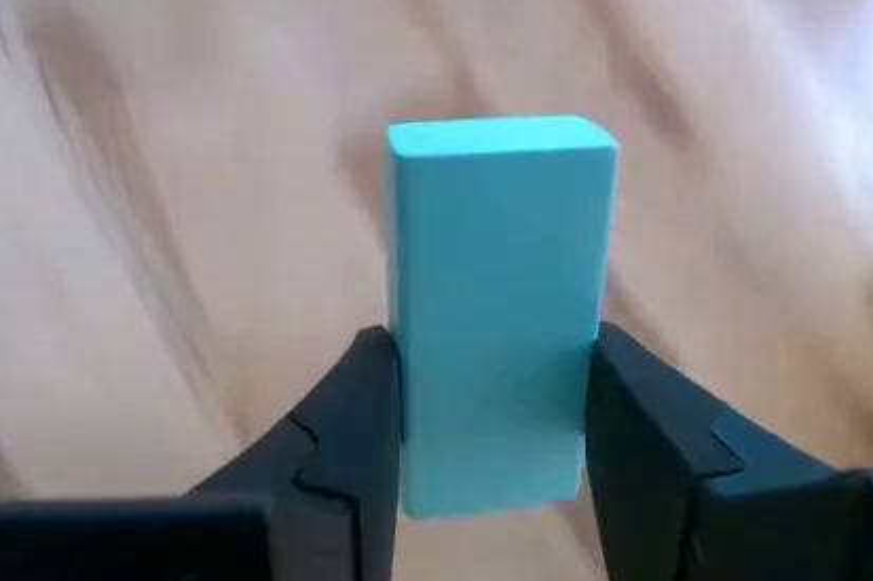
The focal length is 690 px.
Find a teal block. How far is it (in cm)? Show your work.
Location: (502, 182)
Opposite edges: (389, 316), (599, 316)
Span in the image = 599 − 389 = 210 px
Actual span ≈ 3.0 cm
Distance from the camera = focal length × actual span ÷ span in the image = 690 × 3.0 ÷ 210 = 9.9 cm
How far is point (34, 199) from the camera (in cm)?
14.8
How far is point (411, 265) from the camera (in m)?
0.093
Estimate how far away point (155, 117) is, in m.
0.156
